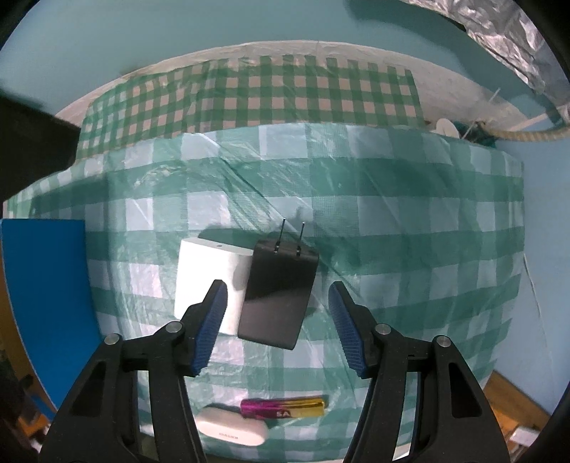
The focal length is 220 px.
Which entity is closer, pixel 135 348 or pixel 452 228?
pixel 135 348

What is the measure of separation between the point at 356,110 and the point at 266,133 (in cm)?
45.6

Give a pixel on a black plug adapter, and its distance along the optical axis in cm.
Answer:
[278, 293], 12.2 cm

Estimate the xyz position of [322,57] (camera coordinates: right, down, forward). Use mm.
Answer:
(127, -477, 458)

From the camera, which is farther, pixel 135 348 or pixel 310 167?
pixel 310 167

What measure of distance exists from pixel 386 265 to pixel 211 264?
0.13 meters

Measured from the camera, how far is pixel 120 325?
17.4 cm

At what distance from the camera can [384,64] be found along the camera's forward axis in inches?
17.43

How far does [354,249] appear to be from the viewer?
15.7 centimetres

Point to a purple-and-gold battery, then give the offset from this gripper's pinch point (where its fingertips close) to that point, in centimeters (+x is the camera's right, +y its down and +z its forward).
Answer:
(283, 407), offset (0.5, 12.8, 2.6)

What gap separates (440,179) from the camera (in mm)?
147

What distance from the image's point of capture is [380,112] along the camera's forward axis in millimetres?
473

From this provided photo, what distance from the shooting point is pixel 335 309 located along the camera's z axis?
0.340 feet

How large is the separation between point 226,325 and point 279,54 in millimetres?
637

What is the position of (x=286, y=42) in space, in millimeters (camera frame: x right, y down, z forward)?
(28, -503, 428)

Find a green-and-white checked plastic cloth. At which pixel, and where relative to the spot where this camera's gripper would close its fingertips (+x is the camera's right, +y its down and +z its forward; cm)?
[409, 232], offset (10.5, -3.5, 2.3)

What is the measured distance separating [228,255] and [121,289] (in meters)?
0.13

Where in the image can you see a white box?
(210,281)

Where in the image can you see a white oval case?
(232, 429)

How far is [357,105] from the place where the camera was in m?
0.48

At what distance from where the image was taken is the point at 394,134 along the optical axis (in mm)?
148
